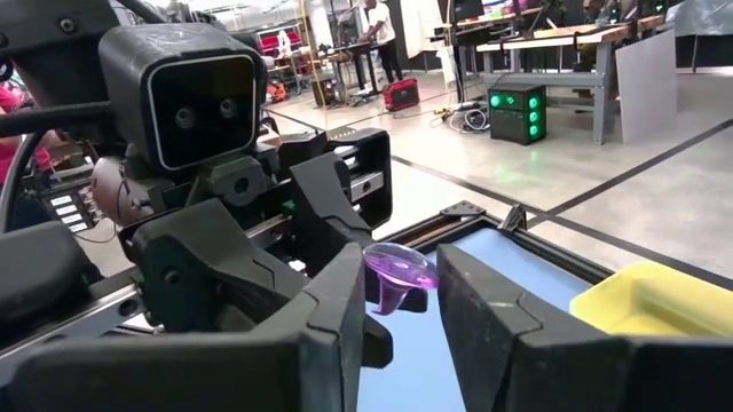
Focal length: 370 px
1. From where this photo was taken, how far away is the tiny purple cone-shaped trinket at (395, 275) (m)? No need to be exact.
About 0.11 meters
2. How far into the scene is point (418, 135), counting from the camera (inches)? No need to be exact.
About 171 inches
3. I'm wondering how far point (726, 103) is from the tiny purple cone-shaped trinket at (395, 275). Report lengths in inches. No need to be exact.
About 176 inches
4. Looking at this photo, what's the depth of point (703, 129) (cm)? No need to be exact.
About 281 centimeters
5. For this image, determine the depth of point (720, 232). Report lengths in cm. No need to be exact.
About 175 centimeters
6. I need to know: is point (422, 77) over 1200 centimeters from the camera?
No
